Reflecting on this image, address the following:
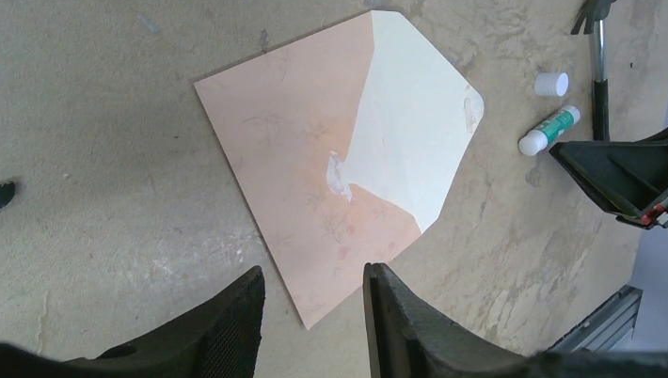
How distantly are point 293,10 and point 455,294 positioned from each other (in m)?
0.27

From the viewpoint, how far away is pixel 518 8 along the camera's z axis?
31.8cm

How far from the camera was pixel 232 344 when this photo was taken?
0.295 feet

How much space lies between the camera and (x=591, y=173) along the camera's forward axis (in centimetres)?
33.6

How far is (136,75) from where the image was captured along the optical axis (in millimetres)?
173

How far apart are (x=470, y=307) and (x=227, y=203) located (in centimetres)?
26.8

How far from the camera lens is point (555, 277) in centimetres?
47.3

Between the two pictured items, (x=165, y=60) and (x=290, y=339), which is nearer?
(x=165, y=60)

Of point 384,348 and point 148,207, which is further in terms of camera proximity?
point 148,207

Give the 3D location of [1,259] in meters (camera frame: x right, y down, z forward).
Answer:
(-0.130, 0.028, 0.158)

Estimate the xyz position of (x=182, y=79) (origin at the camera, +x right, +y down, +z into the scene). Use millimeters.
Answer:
(-68, -49, 184)

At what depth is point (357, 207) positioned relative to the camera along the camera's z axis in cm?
25.8

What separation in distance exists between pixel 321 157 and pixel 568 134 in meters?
0.31

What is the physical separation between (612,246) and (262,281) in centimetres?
61.3

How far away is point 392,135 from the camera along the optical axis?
263 mm

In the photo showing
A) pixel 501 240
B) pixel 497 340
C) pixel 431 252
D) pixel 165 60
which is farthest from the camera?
pixel 497 340

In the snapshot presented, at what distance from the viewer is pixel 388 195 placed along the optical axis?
0.892ft

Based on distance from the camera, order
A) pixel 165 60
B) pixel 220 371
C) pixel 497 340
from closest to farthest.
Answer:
1. pixel 220 371
2. pixel 165 60
3. pixel 497 340

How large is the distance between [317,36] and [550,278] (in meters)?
0.41

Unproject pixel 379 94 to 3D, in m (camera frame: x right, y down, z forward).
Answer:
(0.028, -0.058, 0.250)

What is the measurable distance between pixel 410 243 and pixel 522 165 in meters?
0.15

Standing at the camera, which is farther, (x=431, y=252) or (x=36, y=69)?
(x=431, y=252)

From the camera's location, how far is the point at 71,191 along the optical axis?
16.8 cm
